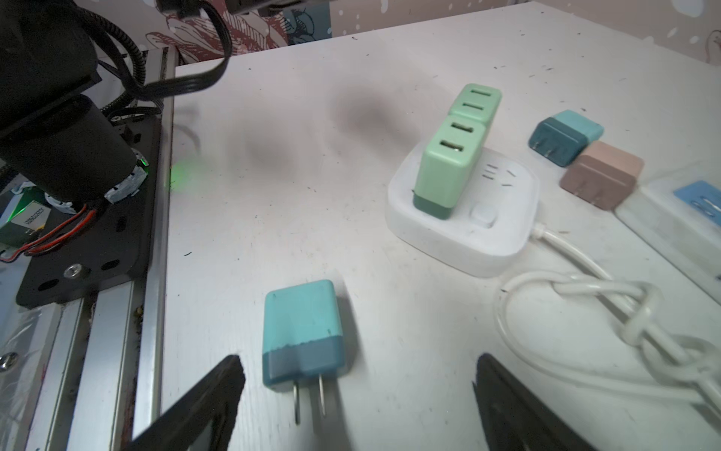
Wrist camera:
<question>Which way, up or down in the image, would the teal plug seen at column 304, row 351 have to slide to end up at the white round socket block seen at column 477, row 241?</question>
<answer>Up.</answer>
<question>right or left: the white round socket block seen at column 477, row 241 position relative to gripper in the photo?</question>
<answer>Right.</answer>
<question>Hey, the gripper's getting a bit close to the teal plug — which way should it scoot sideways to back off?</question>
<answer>Right.</answer>
